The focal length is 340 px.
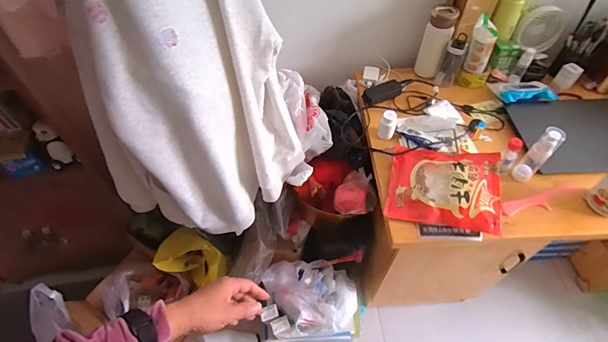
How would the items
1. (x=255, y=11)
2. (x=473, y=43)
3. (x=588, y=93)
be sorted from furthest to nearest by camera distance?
(x=588, y=93) → (x=473, y=43) → (x=255, y=11)

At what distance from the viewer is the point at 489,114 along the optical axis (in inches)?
38.91

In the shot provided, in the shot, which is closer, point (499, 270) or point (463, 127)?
point (463, 127)

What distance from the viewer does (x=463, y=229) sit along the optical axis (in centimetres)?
75.3

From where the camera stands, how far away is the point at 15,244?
1.248 m

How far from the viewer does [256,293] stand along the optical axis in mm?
543

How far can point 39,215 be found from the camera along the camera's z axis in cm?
115.9

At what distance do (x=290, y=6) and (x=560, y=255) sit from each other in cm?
153.1

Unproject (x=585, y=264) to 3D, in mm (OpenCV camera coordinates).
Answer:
(1188, 394, 1453)

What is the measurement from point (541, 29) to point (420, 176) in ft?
2.182

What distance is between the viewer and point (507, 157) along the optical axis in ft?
2.727

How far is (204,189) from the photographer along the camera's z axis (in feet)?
2.471

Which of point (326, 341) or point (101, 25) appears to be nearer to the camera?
point (101, 25)

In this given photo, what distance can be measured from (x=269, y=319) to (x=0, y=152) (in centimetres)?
96.8

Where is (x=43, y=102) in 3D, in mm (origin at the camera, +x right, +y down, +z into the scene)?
(-644, -169, 851)

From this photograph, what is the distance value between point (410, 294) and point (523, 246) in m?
0.391

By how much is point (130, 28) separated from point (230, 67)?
0.666ft

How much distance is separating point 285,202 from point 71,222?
31.01 inches

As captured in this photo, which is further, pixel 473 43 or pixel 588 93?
pixel 588 93

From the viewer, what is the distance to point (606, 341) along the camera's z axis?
144.3 cm

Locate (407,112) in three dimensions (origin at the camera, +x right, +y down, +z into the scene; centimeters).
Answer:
(30.2, -17.1, 100.0)

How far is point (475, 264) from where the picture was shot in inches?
40.40

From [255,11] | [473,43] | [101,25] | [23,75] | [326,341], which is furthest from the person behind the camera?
[326,341]
